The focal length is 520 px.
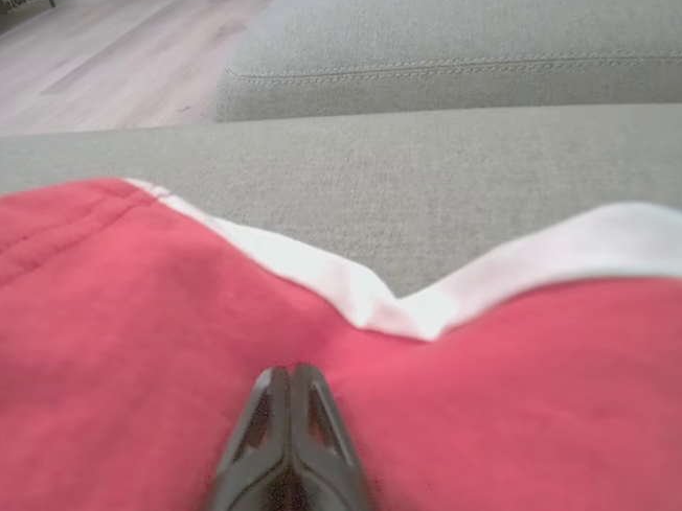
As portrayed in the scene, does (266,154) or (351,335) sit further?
(266,154)

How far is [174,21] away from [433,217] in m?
2.23

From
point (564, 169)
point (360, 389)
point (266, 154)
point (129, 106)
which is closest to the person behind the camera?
point (360, 389)

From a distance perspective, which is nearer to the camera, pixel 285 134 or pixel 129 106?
pixel 285 134

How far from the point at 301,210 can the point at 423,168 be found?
5.3 centimetres

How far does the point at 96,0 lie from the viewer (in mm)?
2645

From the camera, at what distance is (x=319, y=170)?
8.67 inches

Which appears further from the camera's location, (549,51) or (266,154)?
(549,51)

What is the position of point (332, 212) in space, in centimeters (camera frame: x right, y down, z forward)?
(-0.4, -1.5, 18.9)

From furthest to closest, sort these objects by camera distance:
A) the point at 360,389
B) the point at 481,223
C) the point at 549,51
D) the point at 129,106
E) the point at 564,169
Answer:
the point at 129,106
the point at 549,51
the point at 564,169
the point at 481,223
the point at 360,389

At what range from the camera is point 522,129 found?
244mm

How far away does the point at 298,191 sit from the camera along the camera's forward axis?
205 millimetres

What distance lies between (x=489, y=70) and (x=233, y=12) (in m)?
1.90

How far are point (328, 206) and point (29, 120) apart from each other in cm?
155.2

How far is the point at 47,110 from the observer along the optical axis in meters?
1.48

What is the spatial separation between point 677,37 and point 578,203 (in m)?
0.32

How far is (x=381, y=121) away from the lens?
0.27 meters

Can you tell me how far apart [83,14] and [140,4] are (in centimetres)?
28.5

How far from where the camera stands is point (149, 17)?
2217mm

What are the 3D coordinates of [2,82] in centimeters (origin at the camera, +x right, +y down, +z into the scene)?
(-116.1, -60.2, 175.8)

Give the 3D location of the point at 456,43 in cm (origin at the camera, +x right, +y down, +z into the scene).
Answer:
(8.9, -16.5, 45.1)

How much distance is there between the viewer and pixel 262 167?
229mm

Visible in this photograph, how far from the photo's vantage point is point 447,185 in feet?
0.65
